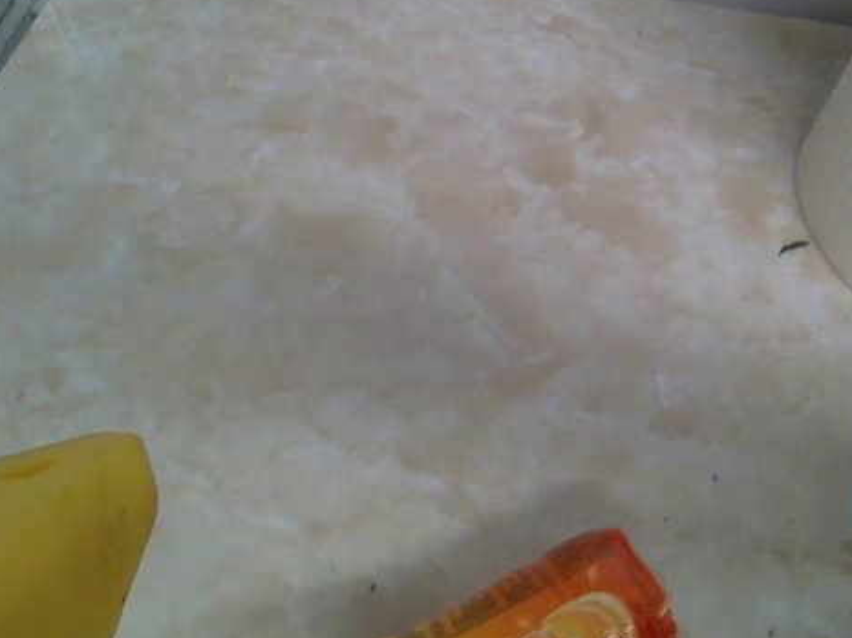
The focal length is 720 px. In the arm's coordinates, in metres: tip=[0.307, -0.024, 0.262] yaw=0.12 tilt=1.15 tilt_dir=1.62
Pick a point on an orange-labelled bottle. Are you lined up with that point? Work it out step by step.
Orange-labelled bottle: pixel (553, 606)
Going straight down, the gripper lands: below the picture
Offset right in the picture ≈ 0.049 m
Offset up in the picture ≈ 0.021 m
Picture right, in the arm's axes = (cos(yaw), sin(yaw)) = (cos(0.12), sin(0.12)) = (0.993, 0.120)
Picture up, in the arm's axes = (-sin(yaw), cos(yaw)) = (-0.120, 0.993)
Move = offset right × picture right + offset up × picture up = 0.049 × (0.993, 0.120) + 0.021 × (-0.120, 0.993) = (0.046, 0.027) m
Target = tip + move = (0.307, -0.024) + (0.046, 0.027) = (0.353, 0.003) m
Length of the move = √(0.046² + 0.027²) = 0.053 m
Lined up (within 0.02 m)? 0.053 ≥ 0.02, so no
